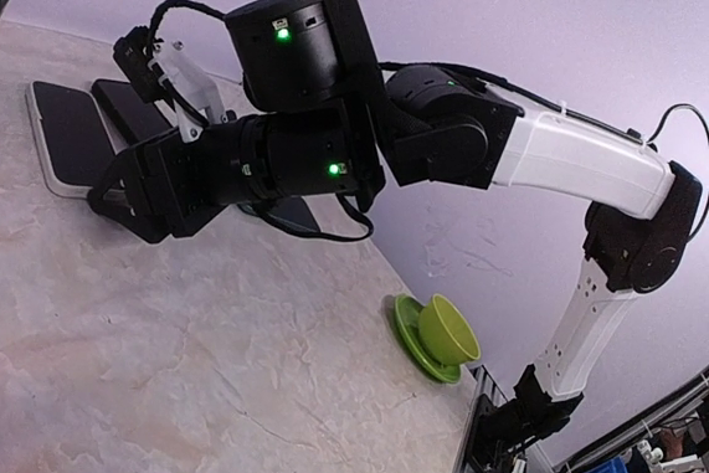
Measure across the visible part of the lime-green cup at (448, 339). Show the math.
Physical span ~ 9.2 cm
Edge pixels: (426, 306), (463, 362)
Span in the image = sqrt((463 - 426)**2 + (362 - 306)**2) = 67 px
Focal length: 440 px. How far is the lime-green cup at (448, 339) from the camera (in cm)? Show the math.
Depth = focal length * physical span / span in the image = 440 * 9.2 / 67 = 60.4 cm
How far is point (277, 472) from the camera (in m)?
0.286
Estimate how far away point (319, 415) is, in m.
0.359
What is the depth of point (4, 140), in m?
0.271
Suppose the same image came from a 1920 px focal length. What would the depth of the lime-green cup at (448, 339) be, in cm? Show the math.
Depth = focal length * physical span / span in the image = 1920 * 9.2 / 67 = 263.6 cm
